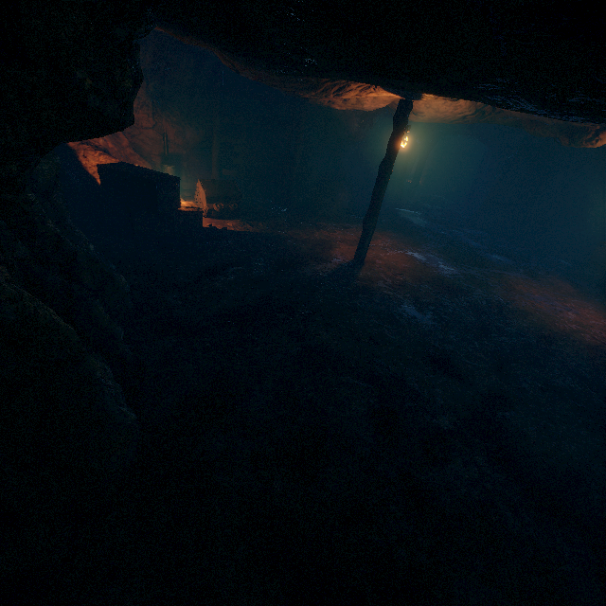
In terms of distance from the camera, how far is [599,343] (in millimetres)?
8570

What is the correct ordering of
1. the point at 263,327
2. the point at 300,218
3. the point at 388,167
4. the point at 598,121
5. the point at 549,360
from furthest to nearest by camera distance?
the point at 300,218 > the point at 388,167 > the point at 549,360 > the point at 263,327 > the point at 598,121

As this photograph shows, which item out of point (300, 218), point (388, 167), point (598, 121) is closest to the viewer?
point (598, 121)

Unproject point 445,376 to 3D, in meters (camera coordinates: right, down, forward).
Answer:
(2.90, 1.49, 6.17)

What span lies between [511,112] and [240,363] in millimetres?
11205

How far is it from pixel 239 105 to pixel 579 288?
53.1 feet

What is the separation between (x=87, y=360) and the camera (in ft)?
11.8

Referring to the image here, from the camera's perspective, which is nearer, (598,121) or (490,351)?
(598,121)

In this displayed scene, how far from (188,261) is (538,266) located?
574 inches

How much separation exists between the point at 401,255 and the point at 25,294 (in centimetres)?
1068

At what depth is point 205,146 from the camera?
13906 millimetres

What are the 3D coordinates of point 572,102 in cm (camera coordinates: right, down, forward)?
(284, -211, 320)

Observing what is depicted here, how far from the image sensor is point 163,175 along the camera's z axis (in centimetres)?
880

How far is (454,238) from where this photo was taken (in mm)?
14844

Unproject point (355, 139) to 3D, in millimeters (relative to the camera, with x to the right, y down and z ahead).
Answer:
(2451, -7618, 14133)

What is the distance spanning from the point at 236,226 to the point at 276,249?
2.29m

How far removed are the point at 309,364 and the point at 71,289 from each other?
404 centimetres

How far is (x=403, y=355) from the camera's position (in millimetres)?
6496

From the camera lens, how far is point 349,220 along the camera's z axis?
14562 mm

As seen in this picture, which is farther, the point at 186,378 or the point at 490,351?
the point at 490,351

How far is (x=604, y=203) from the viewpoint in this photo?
14961 mm

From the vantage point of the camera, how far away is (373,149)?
1569 centimetres

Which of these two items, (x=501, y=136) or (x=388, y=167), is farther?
(x=501, y=136)
